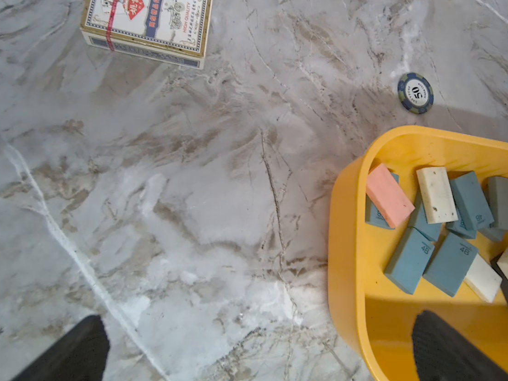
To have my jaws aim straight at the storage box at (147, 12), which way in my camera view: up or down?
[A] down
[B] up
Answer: B
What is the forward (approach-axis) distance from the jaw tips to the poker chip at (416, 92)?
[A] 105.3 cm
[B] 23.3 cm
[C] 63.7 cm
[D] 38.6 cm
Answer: B
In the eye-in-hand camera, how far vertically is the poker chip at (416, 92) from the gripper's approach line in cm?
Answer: Up by 0.2 cm.
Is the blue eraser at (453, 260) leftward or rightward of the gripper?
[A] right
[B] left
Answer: A
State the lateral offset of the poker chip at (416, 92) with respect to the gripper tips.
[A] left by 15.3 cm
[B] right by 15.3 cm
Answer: B
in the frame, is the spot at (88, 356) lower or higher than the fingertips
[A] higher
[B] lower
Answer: B
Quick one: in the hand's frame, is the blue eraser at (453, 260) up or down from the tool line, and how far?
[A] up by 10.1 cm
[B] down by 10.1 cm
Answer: B
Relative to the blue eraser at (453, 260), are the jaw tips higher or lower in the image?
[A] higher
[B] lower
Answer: B
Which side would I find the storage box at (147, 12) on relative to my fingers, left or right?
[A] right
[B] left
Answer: B
